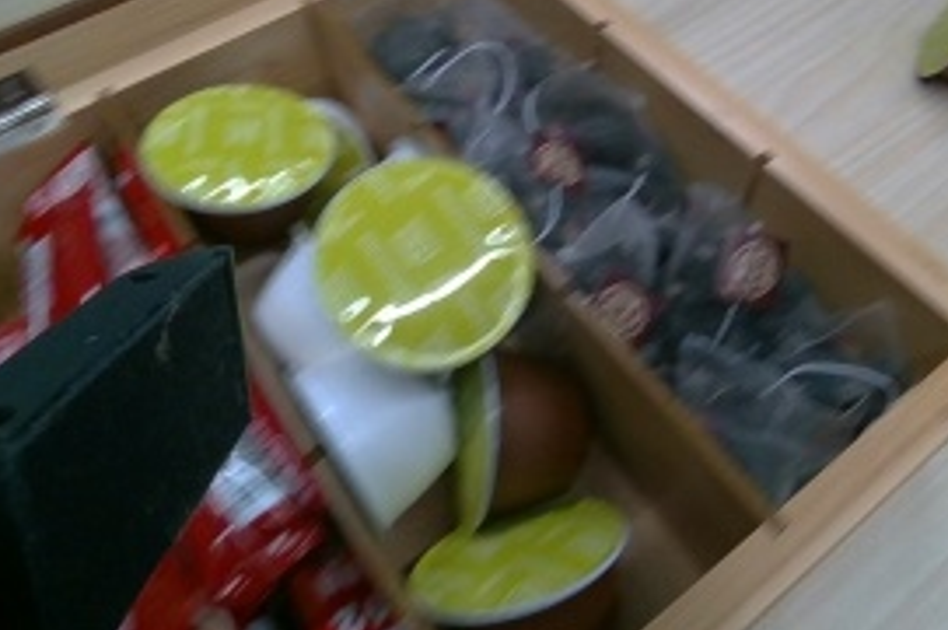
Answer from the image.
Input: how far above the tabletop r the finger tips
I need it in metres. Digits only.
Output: 0.13
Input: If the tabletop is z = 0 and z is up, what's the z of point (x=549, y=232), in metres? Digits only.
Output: 0.06
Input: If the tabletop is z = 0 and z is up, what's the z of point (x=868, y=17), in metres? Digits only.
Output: 0.00
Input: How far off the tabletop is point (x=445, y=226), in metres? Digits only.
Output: 0.08
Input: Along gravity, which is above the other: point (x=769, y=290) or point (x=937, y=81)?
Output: point (x=769, y=290)
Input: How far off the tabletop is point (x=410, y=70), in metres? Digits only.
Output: 0.06
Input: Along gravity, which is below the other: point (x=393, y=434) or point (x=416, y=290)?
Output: point (x=393, y=434)
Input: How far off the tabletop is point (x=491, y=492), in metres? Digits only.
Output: 0.04
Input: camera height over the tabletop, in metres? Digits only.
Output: 0.23
